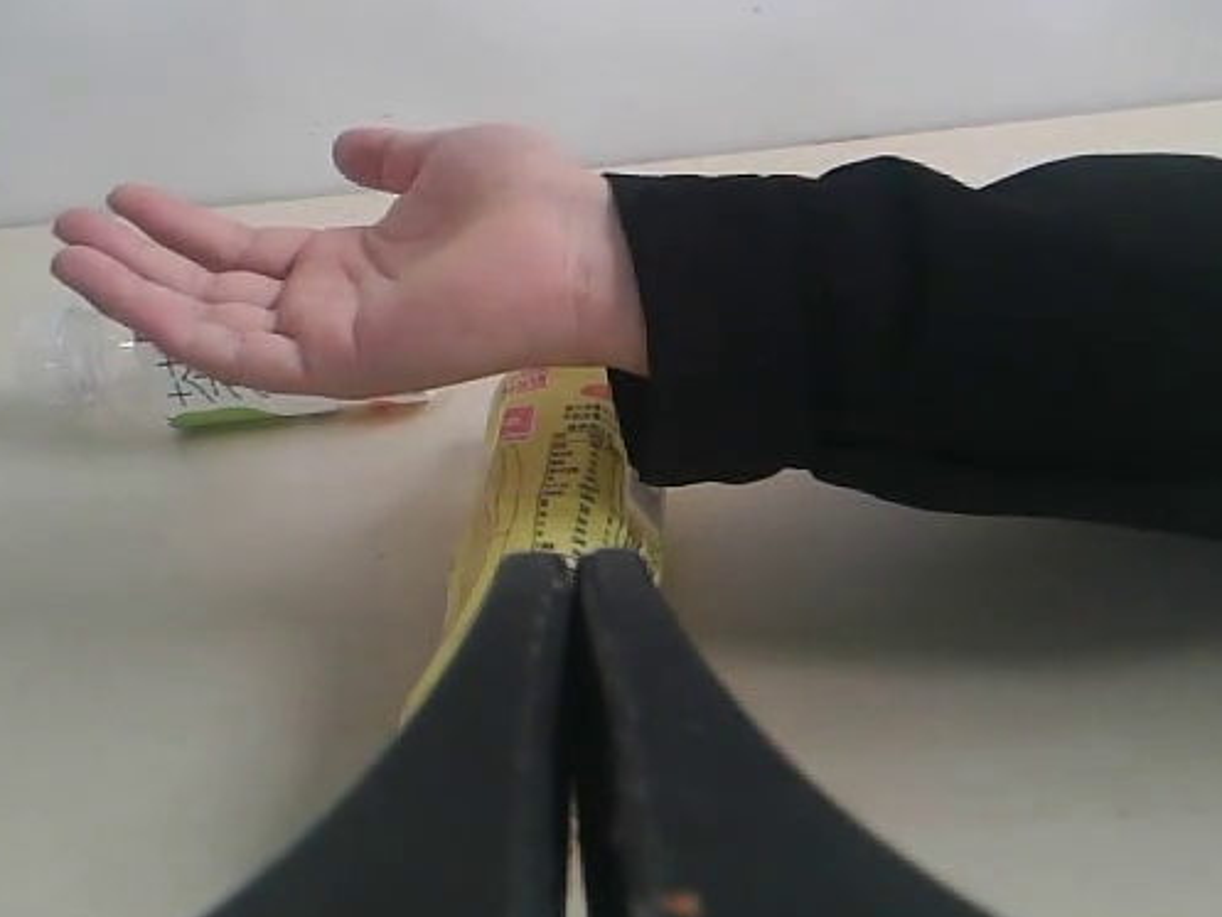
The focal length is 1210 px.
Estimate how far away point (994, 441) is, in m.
0.285
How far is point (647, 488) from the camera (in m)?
0.365
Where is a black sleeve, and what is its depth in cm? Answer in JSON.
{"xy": [1092, 338], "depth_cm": 27.7}
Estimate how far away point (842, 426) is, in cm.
28.9
